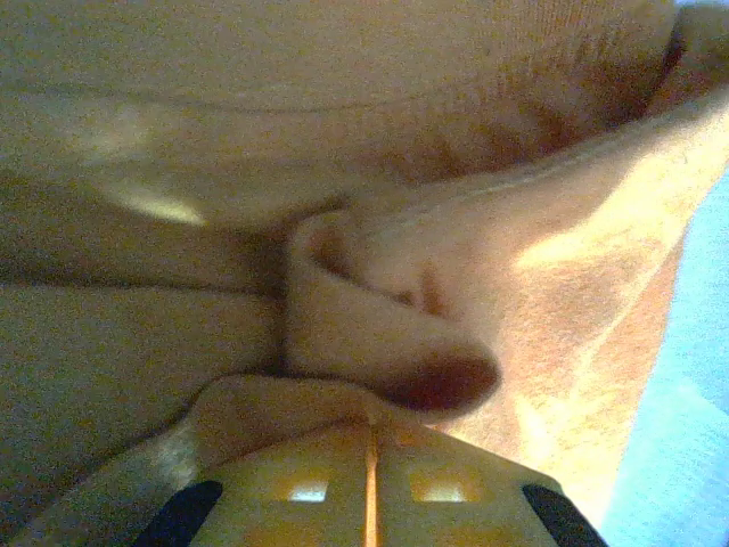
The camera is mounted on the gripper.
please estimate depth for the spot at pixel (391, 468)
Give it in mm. Looks like 67 millimeters.
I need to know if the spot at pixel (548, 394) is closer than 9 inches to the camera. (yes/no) yes
